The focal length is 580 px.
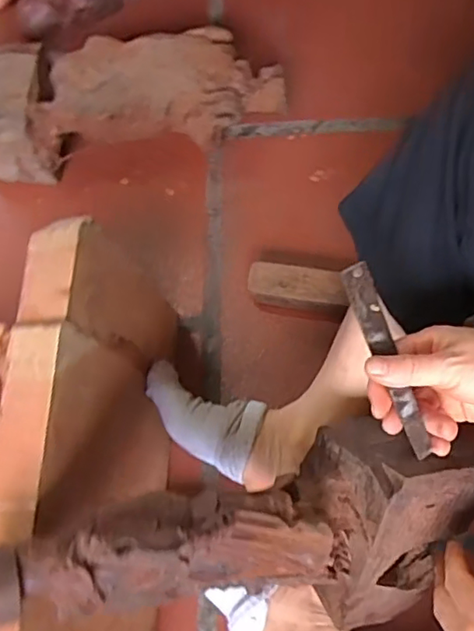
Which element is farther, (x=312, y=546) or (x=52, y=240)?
(x=52, y=240)

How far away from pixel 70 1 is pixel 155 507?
0.707 metres

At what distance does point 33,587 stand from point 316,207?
0.518 metres

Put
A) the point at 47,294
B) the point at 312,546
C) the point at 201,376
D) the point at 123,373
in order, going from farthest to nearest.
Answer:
the point at 201,376
the point at 123,373
the point at 47,294
the point at 312,546

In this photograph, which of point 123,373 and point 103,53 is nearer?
point 123,373

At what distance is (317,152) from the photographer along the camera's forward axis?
0.751m

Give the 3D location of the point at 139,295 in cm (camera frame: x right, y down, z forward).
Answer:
(-8.9, -1.6, 58.4)

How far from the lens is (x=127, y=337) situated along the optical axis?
0.560 m

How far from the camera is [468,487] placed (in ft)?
1.364

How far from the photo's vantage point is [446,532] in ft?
1.423

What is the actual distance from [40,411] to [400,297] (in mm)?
290

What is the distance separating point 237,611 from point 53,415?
0.797ft

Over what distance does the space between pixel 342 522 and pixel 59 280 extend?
288 millimetres

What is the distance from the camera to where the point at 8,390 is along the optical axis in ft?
1.448

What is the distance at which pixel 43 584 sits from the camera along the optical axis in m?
0.365

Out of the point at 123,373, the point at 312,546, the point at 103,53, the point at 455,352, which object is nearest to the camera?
the point at 455,352

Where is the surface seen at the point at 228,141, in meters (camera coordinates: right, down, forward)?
(-0.005, -0.218, 0.776)

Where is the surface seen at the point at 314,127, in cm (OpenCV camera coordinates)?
(10.4, -23.7, 76.4)

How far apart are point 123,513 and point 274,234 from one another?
1.378 feet

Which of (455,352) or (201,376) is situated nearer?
(455,352)

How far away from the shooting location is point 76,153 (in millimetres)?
762

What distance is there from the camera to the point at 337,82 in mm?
895

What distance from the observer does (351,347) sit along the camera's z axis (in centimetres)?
51.6
